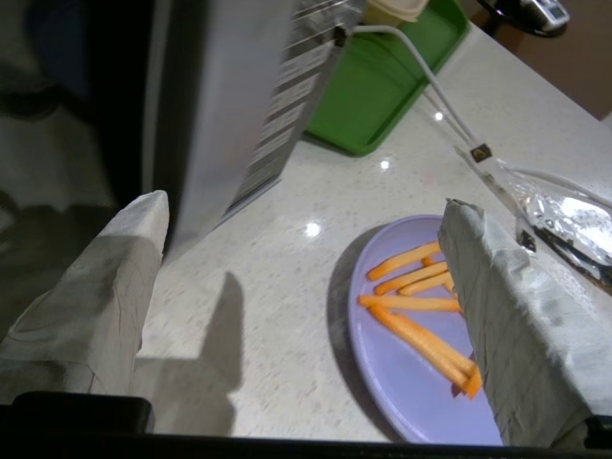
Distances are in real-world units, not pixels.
Q1. How far is it from the spot at (591, 337) over to the spot at (296, 229)? Reply in plain English.
A1. 22.9 cm or so.

Q2. How far is it from the spot at (290, 192) over to the spot at (573, 359)? Reply in plain English.
A2. 25.2 cm or so.

Q3. How far is it from the spot at (306, 53) over to the spot at (514, 300)? Reply in plain English.
A3. 13.2 cm or so.

Q4. For the spot at (296, 229) and the spot at (514, 300), which is farther from the camera? Reply in plain English.
A4. The spot at (296, 229) is further away.

Q5. Please determine whether the spot at (591, 337) is closer to the camera than the spot at (290, 192). (Y/N)
A5. Y

Q6. Give the range difference of the spot at (312, 248) relative to the spot at (573, 359). Reply in plain English.
A6. That's about 22.2 cm.

